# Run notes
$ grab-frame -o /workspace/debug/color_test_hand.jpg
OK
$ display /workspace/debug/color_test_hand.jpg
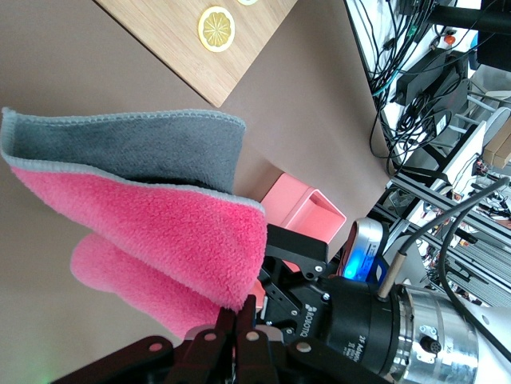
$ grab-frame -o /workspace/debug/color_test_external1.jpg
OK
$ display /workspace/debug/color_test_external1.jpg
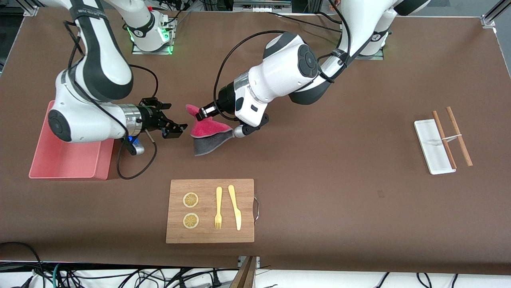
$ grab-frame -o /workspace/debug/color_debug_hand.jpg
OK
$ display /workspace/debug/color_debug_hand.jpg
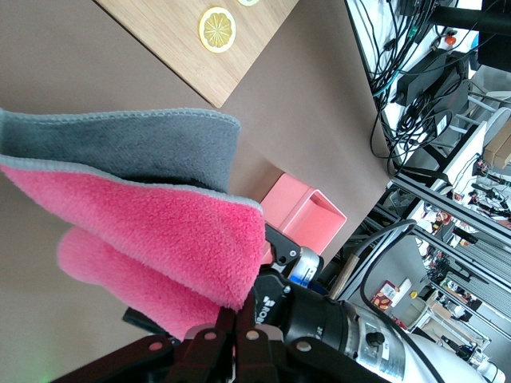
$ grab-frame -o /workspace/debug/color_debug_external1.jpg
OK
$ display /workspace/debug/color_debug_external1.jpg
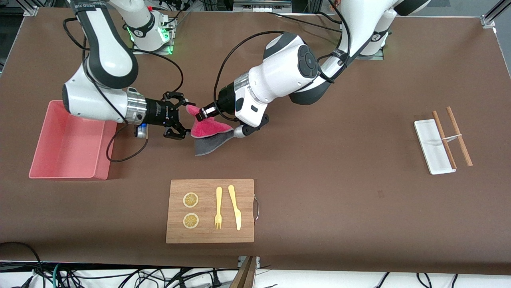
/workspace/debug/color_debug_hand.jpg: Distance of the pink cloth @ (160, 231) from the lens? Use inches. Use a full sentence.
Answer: From the look of it, the pink cloth @ (160, 231) is 5.8in from the camera.
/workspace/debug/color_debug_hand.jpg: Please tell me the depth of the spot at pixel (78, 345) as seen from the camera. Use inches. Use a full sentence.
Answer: The camera is separated from the spot at pixel (78, 345) by 23.5in.
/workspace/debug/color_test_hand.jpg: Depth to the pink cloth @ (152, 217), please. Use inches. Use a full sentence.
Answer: The camera sees the pink cloth @ (152, 217) at a depth of 5.8in.
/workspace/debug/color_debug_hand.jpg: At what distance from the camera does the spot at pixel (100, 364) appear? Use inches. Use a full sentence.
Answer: From where the picture was taken, the spot at pixel (100, 364) is about 3.9in away.
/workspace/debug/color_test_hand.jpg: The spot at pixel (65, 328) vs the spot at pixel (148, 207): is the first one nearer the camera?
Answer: No.
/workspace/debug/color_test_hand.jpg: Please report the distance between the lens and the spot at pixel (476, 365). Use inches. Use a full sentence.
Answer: Seen from the camera, the spot at pixel (476, 365) lies at a depth of 9.6in.
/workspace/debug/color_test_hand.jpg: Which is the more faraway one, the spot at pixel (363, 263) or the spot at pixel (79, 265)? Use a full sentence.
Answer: Of the spot at pixel (363, 263) and the spot at pixel (79, 265), the one farther from the camera is the spot at pixel (363, 263).
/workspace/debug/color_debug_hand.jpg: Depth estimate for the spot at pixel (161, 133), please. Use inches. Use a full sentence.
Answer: In camera coordinates, the spot at pixel (161, 133) has a depth of 6.4in.
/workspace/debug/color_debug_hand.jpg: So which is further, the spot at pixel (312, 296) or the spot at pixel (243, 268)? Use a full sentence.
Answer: Of the spot at pixel (312, 296) and the spot at pixel (243, 268), the more distant from the viewpoint is the spot at pixel (312, 296).
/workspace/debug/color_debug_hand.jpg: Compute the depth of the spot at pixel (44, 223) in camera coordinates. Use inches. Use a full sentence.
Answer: The distance from the camera to the spot at pixel (44, 223) is 17.2in.
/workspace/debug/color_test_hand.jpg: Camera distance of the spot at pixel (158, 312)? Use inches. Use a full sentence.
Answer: The photo places the spot at pixel (158, 312) at a depth of 6.7in.
